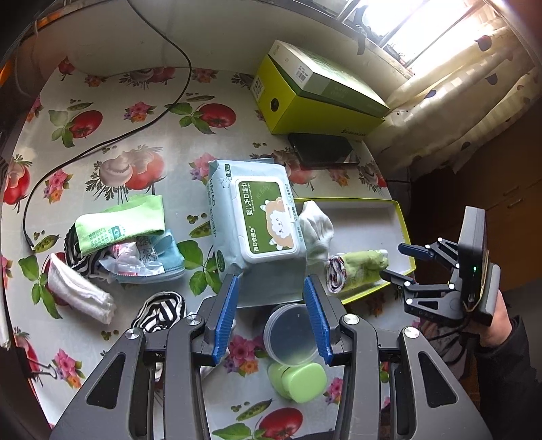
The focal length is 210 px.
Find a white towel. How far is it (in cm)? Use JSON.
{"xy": [102, 307], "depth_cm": 15.1}
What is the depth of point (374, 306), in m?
0.319
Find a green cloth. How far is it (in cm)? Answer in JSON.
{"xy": [140, 216], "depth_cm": 19.7}
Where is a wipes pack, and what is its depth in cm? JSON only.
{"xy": [254, 223], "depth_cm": 20.7}
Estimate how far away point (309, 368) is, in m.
0.184
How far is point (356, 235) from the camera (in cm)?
34.5
